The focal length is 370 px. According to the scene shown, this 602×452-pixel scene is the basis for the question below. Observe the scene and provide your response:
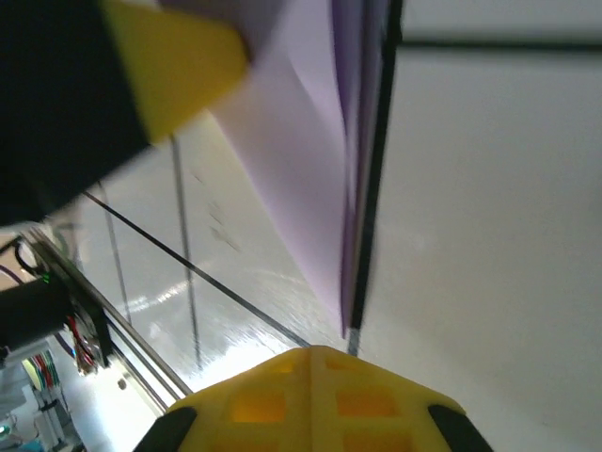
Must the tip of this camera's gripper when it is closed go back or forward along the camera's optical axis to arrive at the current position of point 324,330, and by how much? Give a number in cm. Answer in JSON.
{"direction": "forward", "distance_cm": 3.5}

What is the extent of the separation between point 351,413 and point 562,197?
0.057 meters

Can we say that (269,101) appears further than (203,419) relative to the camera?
Yes

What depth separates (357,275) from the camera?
11.0 centimetres

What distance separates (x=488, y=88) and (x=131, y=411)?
1.403 ft

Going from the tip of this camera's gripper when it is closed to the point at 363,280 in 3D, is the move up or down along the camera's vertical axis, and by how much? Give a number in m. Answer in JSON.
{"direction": "up", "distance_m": 0.020}

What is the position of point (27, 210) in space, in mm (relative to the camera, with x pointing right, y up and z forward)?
(-75, 5, 101)

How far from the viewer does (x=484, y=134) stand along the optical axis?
0.074 meters

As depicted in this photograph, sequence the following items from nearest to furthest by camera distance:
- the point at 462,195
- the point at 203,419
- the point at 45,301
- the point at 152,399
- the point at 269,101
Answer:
1. the point at 203,419
2. the point at 462,195
3. the point at 269,101
4. the point at 152,399
5. the point at 45,301

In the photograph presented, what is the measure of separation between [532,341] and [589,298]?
16mm

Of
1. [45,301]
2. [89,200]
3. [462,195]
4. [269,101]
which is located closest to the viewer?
[462,195]

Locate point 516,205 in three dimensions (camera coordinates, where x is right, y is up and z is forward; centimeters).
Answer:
(4.4, 0.5, 7.4)

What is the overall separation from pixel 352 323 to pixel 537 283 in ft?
0.183

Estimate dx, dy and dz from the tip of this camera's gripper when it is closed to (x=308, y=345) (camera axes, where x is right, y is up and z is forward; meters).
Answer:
(0.001, -0.008, 0.044)

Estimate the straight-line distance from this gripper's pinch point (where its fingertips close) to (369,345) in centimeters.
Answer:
2.9

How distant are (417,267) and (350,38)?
5.9cm

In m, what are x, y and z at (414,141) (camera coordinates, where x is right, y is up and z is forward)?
(0.026, 0.020, 0.085)

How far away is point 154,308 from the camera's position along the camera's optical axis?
0.239 meters

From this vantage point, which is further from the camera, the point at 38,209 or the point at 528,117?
the point at 38,209

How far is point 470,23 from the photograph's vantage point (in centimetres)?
7.0

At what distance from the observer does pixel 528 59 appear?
2.59 inches

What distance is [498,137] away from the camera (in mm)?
73

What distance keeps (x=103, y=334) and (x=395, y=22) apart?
36.3 centimetres

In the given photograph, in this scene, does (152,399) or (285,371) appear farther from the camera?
(152,399)

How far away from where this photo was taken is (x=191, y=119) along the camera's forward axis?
10.0cm

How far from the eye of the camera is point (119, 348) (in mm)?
337

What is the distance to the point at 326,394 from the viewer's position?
6.8cm
